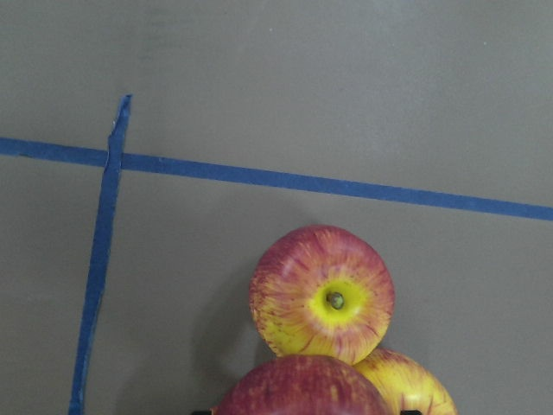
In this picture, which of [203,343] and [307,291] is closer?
[307,291]

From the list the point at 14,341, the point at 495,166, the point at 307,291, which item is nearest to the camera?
the point at 307,291

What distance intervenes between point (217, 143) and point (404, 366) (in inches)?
6.37

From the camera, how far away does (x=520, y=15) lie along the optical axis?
0.28m

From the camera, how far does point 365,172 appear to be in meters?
0.25

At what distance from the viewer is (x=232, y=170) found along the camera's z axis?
24.1cm

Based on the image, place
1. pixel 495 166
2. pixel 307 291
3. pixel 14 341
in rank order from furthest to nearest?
pixel 495 166
pixel 14 341
pixel 307 291

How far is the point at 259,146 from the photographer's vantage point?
24.5 cm

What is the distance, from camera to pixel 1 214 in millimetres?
216

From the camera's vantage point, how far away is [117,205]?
0.23 metres

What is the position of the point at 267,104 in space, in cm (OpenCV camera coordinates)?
(-0.6, -6.5, 24.8)

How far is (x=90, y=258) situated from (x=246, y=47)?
0.510 feet

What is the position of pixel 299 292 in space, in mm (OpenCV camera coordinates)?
(10, 38, 184)

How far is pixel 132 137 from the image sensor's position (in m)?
0.23

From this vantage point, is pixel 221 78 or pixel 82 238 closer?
pixel 82 238

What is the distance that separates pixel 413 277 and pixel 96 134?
0.680ft

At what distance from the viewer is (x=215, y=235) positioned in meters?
0.24

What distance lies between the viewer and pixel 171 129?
23.6 centimetres

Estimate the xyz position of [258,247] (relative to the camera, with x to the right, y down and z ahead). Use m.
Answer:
(-0.011, 0.023, 0.238)

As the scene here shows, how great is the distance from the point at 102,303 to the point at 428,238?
0.652 feet

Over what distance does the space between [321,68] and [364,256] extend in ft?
0.43

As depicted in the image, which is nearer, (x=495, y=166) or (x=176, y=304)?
(x=176, y=304)

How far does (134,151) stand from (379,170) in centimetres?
15.0
